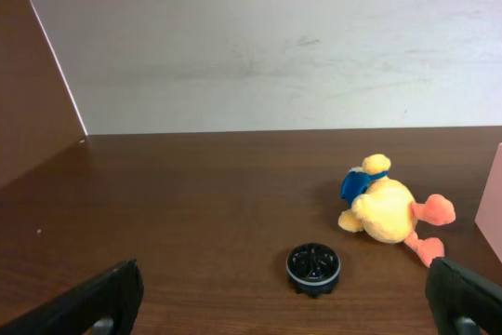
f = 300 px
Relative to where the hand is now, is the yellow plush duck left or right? right
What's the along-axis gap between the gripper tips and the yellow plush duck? about 18 centimeters
